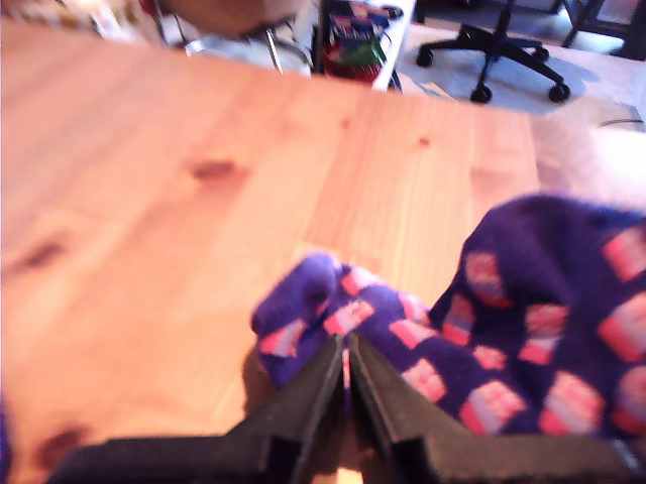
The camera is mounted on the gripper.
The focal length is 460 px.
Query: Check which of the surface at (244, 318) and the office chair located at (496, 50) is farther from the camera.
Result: The office chair located at (496, 50).
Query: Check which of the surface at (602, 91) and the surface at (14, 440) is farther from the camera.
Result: The surface at (602, 91).
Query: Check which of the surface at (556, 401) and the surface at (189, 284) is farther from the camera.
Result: The surface at (189, 284).
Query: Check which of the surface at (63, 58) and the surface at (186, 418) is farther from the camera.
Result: The surface at (63, 58).
